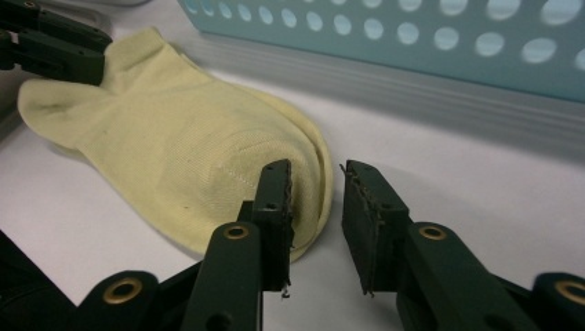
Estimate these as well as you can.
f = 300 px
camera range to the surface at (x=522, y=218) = 9.9 centimetres.
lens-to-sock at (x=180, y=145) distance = 13.2 centimetres.
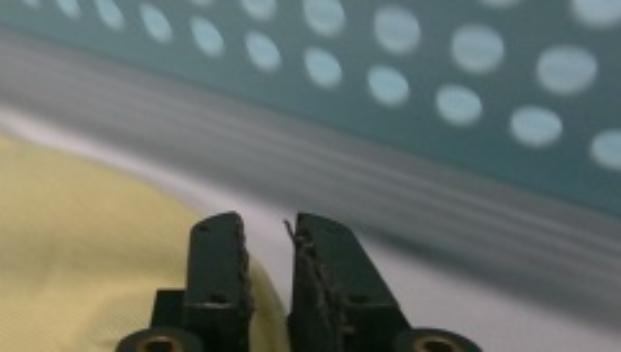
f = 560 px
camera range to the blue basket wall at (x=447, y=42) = 11.1 centimetres.
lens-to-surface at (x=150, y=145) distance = 14.6 centimetres.
